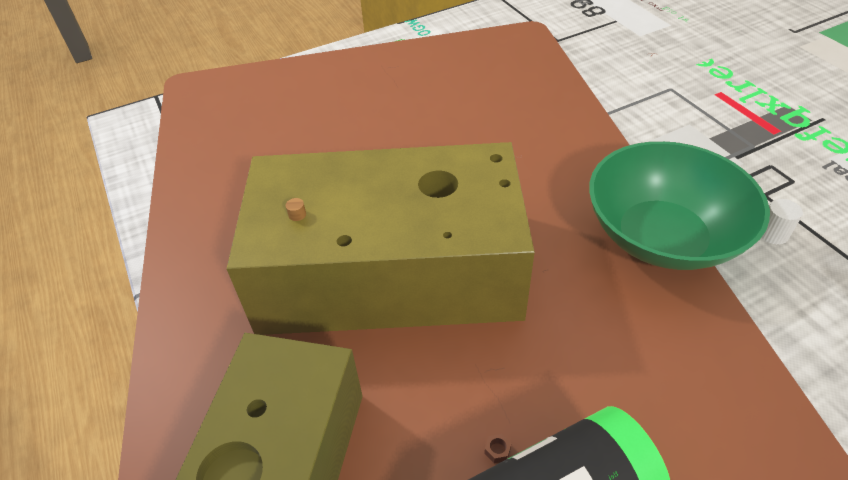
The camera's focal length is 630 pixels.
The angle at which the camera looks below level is 47 degrees.
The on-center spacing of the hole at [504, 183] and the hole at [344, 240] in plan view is 10.7 cm.
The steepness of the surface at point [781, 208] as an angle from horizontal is 0 degrees.
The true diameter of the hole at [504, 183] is 0.7 cm.
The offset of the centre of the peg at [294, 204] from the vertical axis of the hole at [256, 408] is 12.0 cm.
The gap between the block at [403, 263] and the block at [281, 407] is 3.3 cm.
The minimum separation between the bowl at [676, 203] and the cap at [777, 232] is 1.4 cm.
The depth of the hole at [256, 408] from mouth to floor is 1.1 cm.
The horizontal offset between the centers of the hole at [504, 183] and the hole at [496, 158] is 2.5 cm.
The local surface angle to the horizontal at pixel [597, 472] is 12 degrees.
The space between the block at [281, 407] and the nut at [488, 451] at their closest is 7.5 cm.
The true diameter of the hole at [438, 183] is 2.5 cm.
